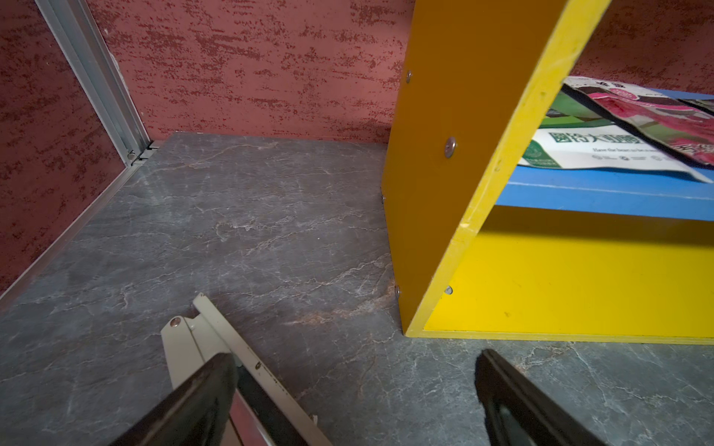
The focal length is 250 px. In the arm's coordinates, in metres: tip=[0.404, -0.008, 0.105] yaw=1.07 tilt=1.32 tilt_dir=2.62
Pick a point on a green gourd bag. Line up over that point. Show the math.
Green gourd bag: pixel (602, 151)
Where the gripper would land: (339, 429)
Offset right in the picture ≈ 0.124 m
Offset up in the picture ≈ 0.083 m
Picture right, in the arm's axes = (cos(yaw), sin(yaw)) = (cos(1.07), sin(1.07)) = (0.480, 0.877)
Picture up, in the arm's axes = (-sin(yaw), cos(yaw)) = (-0.877, 0.480)
Move = offset right × picture right + offset up × picture up = 0.124 × (0.480, 0.877) + 0.083 × (-0.877, 0.480) = (-0.013, 0.149) m
Target = tip + move = (0.404, -0.008) + (-0.013, 0.149) = (0.391, 0.141) m
Distance to move = √((-0.013)² + 0.149²) = 0.150 m
Lined up to begin with (within 0.02 m)? 0.150 ≥ 0.02, so no
